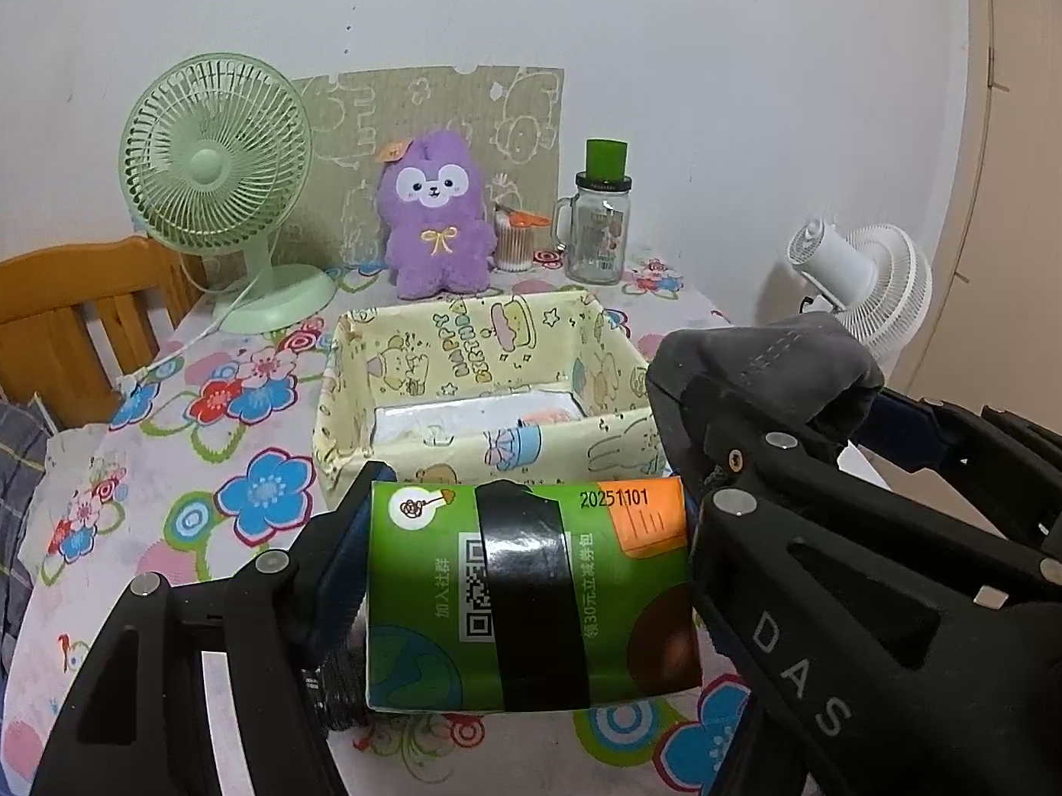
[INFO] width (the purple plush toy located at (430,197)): 0.13m
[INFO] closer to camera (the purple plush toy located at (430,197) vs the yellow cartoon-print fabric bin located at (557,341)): The yellow cartoon-print fabric bin
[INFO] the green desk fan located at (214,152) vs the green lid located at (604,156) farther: The green lid
